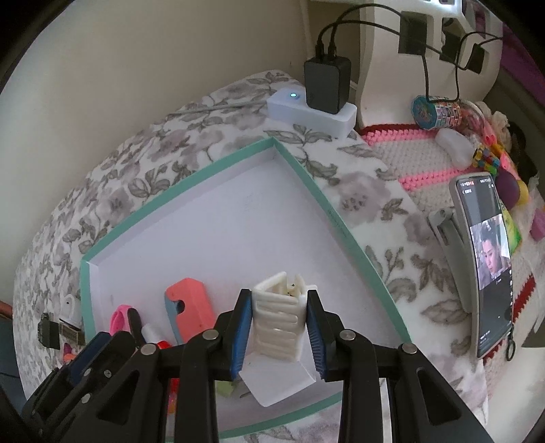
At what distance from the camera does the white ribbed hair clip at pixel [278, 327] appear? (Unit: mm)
Somewhere near 113 millimetres.

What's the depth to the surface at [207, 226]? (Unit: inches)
Estimated at 7.9 inches.

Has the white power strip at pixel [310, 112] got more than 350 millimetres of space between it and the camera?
No

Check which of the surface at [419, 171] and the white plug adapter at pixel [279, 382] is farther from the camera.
The surface at [419, 171].

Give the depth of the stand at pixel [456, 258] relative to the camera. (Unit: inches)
That's 5.9 inches.

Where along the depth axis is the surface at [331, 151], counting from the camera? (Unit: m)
Depth: 0.219 metres.

